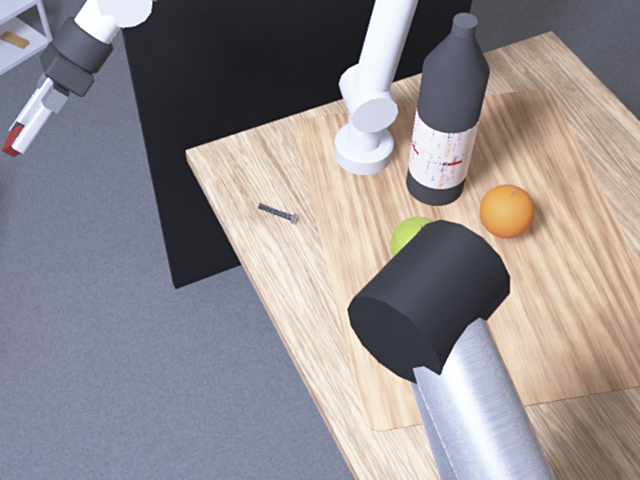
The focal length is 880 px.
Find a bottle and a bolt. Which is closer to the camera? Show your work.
Bottle: pixel (447, 115), depth ≈ 116.5 cm
Bolt: pixel (279, 213), depth ≈ 128.9 cm
Comparison: 116.5 < 128.9
Closer: bottle
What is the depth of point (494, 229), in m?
1.245
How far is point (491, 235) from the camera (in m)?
1.283
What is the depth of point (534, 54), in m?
1.531
